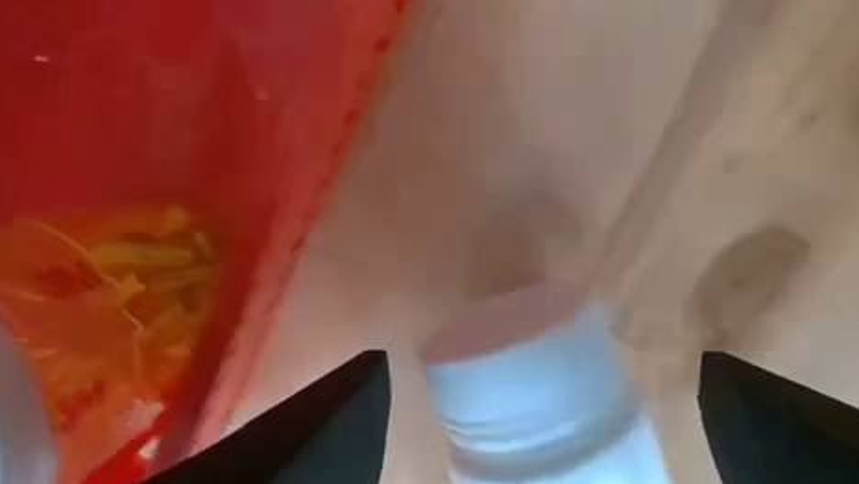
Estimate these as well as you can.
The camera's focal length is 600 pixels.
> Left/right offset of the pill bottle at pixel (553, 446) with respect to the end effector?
left by 0.001 metres
